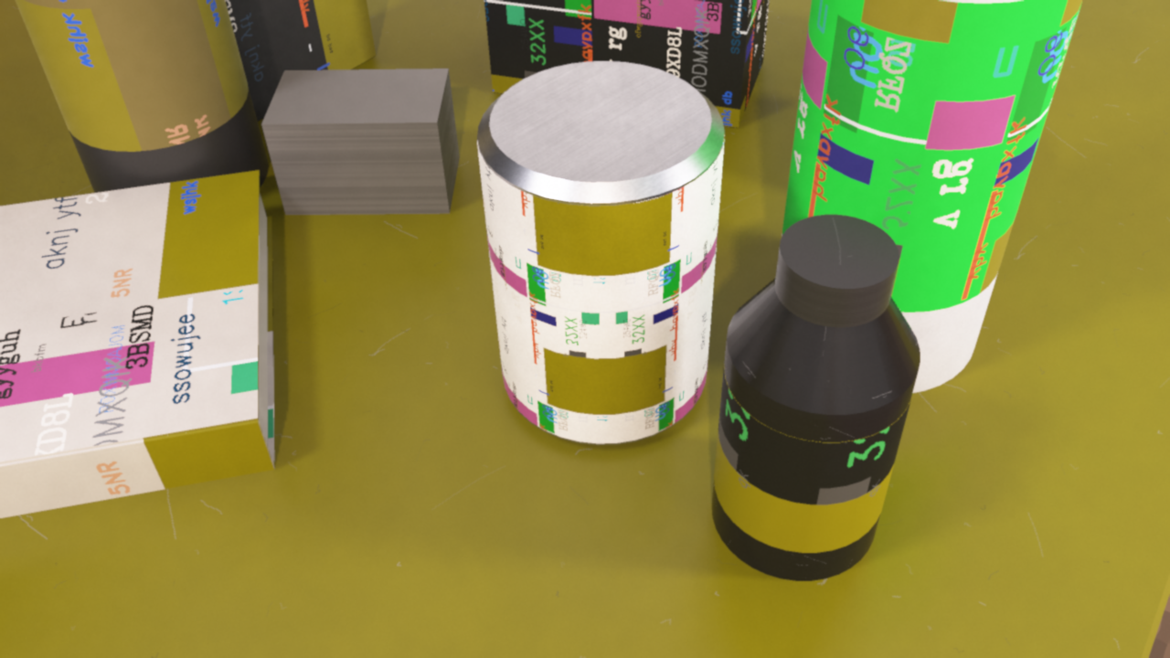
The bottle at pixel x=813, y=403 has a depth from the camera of 28.1 cm.
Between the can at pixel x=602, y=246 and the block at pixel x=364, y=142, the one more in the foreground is the can.
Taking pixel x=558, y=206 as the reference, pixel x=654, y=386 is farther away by 5.2 cm.
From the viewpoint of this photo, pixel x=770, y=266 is 44.1 cm away.
